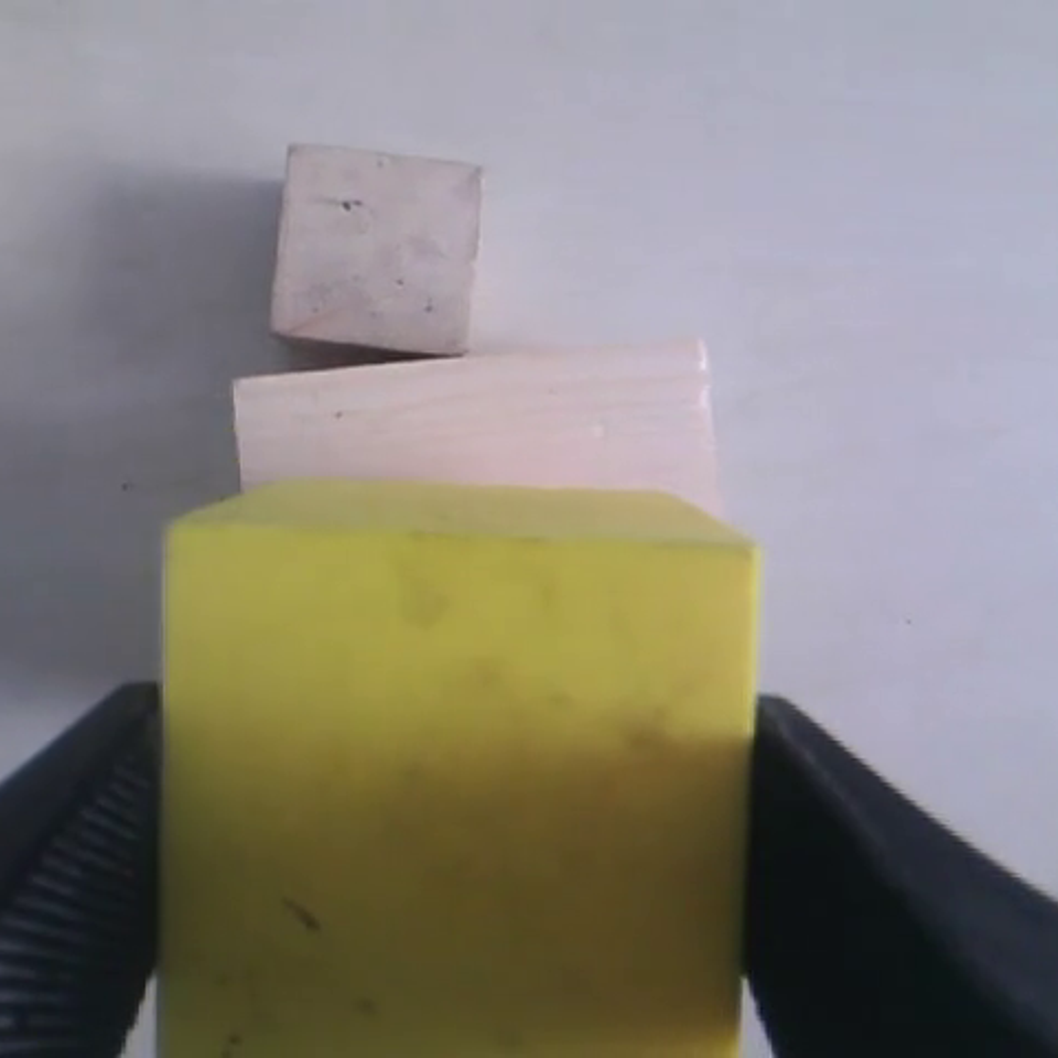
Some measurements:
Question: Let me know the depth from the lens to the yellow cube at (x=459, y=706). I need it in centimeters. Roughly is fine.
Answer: It's roughly 11 centimeters from the lens.

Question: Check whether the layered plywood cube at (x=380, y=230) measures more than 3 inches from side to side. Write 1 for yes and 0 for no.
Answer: 0

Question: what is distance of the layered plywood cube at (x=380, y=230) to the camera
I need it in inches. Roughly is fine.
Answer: Roughly 8 inches from the viewpoint.

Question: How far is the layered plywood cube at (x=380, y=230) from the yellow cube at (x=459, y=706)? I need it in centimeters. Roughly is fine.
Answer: Estimated: 13 centimeters.

